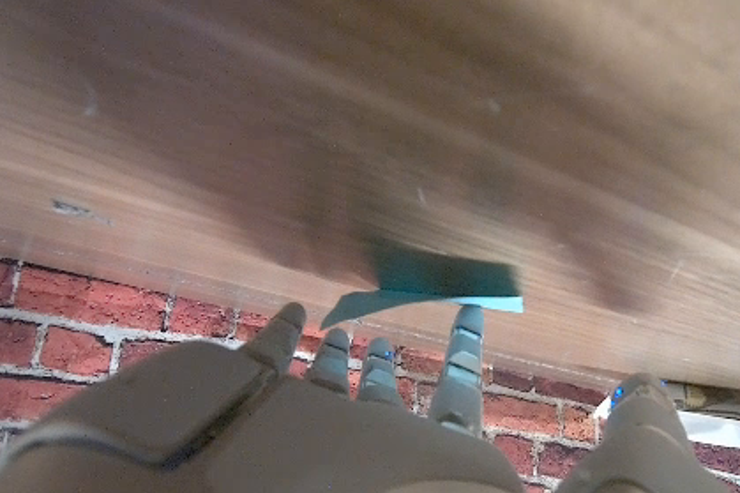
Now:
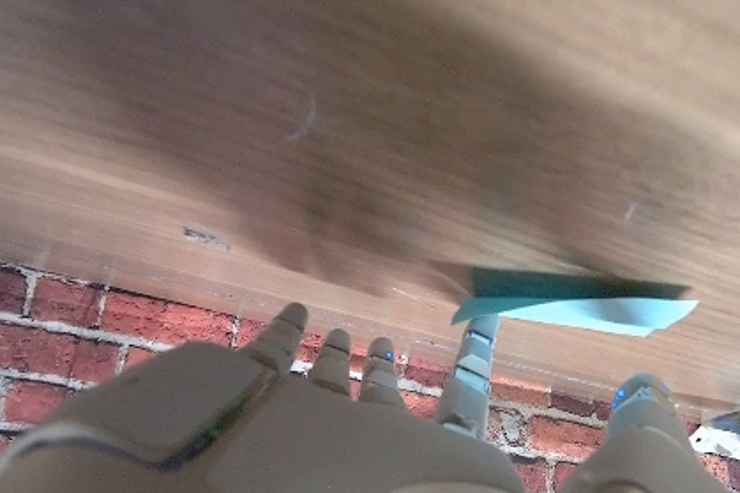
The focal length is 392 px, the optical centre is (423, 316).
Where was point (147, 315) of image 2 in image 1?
[68, 293]
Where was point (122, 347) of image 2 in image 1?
[41, 327]
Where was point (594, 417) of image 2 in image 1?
[531, 392]
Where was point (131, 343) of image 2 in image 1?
[51, 323]
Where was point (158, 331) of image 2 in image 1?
[80, 310]
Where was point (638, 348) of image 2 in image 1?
[528, 325]
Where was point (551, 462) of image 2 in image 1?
[491, 434]
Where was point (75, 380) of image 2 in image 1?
out of view
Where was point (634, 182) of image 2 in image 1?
[404, 168]
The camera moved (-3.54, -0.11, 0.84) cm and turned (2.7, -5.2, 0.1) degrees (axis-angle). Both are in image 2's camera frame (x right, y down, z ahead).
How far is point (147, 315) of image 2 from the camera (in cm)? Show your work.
Match in image 1: (68, 293)
Lens distortion: small
Without the rotation = (68, 293) rotated by (-2.7, 5.2, -0.1) degrees = (128, 313)
Parallax in x = 128 - 147 = -19 px
Pixels from centre = 128 - 423 = -295 px
Depth = (focal length * move right - pixels from centre * move ahead) / parallax = (392 * (-3.54) - (-295) * 0.84) / (-19) = (-1387.68 - (-247.8)) / (-19) = -1139.88 / (-19) = 60.0 cm
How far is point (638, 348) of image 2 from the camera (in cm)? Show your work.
Match in image 1: (528, 325)
Lens distortion: small
Without the rotation = (528, 325) rotated by (-2.7, 5.2, -0.1) degrees = (568, 344)
Parallax in x = 568 - 638 = -70 px
Pixels from centre = 568 - 423 = 145 px
Depth = (focal length * move right - pixels from centre * move ahead) / parallax = (392 * (-3.54) - 145 * 0.84) / (-70) = (-1387.68 - 121.8) / (-70) = -1509.48 / (-70) = 21.6 cm
